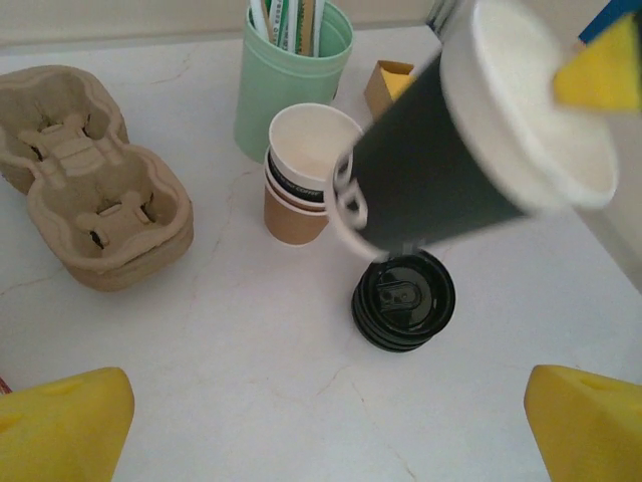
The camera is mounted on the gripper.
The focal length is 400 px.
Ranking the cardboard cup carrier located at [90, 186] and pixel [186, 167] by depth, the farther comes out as pixel [186, 167].
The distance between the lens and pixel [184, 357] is three hundred fifty-one millimetres.
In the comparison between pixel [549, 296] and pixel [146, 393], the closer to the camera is pixel [146, 393].
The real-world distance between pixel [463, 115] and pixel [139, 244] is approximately two hundred fifty millimetres.
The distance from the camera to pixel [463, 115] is one hundred thirty-two millimetres.
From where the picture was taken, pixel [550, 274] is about five hundred thirteen millimetres away.
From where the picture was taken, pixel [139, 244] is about two hundred ninety-five millimetres away.
